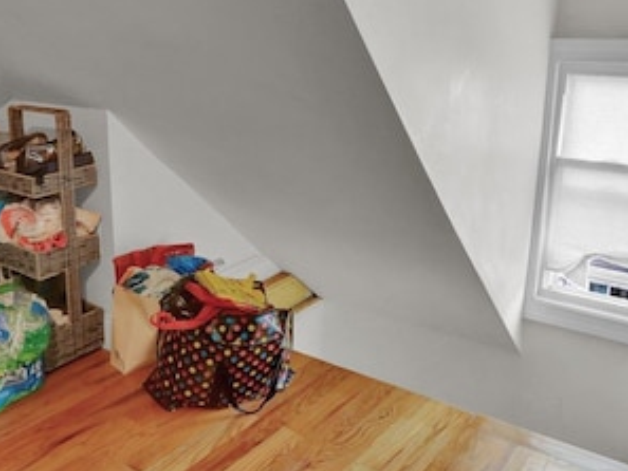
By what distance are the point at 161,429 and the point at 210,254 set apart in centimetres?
103

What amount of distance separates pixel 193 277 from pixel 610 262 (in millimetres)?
2009

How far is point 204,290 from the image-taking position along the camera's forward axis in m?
2.26

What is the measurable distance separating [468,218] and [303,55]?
101cm

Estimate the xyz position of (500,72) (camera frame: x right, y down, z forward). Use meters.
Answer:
(0.71, -0.63, 2.44)

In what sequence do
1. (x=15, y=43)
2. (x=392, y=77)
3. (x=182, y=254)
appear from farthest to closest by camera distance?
(x=182, y=254)
(x=15, y=43)
(x=392, y=77)

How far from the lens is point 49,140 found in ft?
8.25

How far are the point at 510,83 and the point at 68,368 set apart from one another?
2.07 metres

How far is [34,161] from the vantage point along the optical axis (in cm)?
236

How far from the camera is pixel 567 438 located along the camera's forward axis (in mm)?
3415

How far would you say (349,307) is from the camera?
351 centimetres

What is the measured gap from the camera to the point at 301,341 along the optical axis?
335 cm

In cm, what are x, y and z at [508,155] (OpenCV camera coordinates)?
(81, -35, 271)

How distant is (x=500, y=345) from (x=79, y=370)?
206 centimetres

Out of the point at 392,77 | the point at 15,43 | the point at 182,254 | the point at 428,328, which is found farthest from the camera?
the point at 428,328

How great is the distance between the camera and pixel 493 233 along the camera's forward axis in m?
2.74

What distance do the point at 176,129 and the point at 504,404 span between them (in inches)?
89.2

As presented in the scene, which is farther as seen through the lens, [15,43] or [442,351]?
[442,351]

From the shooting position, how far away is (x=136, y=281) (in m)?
2.42

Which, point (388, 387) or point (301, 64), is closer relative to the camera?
point (301, 64)

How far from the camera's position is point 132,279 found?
2430mm

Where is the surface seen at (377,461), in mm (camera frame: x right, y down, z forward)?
(184, 671, 2060)

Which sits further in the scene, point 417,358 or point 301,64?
point 417,358
